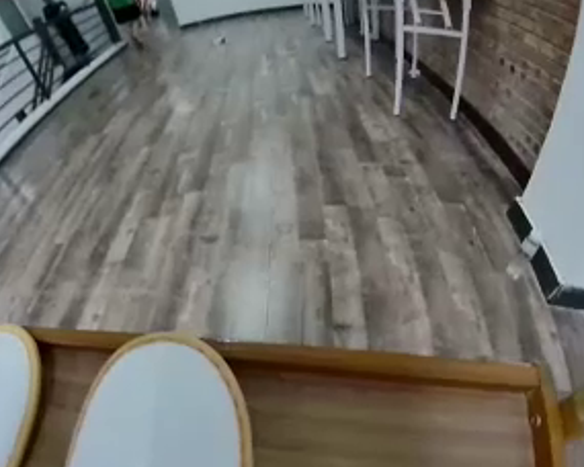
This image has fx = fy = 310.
What's the distance from my viewpoint to pixel 207,111?
[1] 0.32 m [2] 1.16 m [3] 0.61 m [4] 2.20 m
[4] 2.20 m
What's the distance from my viewpoint to pixel 23,457?
[1] 0.11 m [2] 0.07 m
[1] 0.11 m
What's the distance from my viewpoint to pixel 306,263?
[1] 1.14 m [2] 0.61 m
[1] 1.14 m
What's the distance from my viewpoint to pixel 25,121?
[1] 5.60 m [2] 2.86 m
[2] 2.86 m
